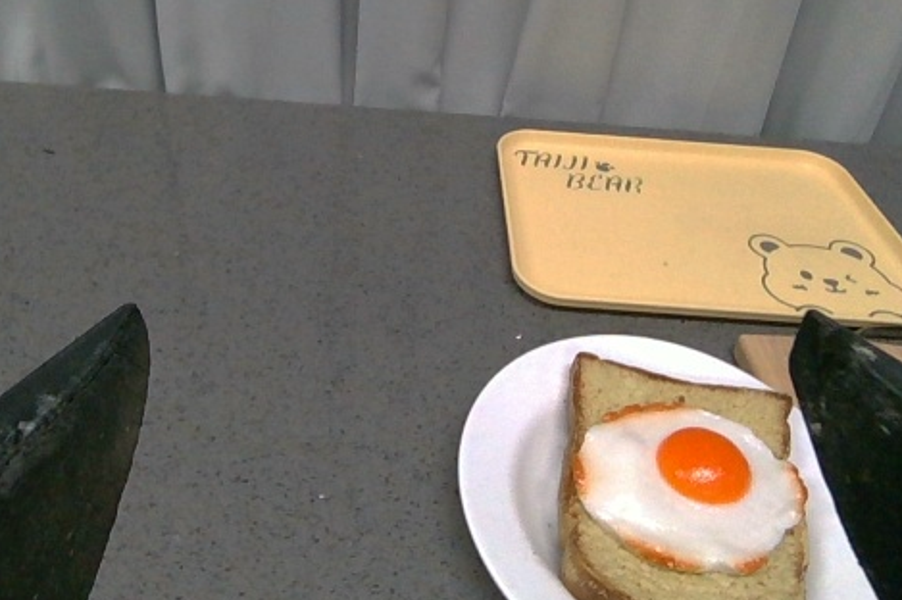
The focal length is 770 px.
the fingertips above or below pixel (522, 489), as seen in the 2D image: Above.
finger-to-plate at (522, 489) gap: 31 centimetres.
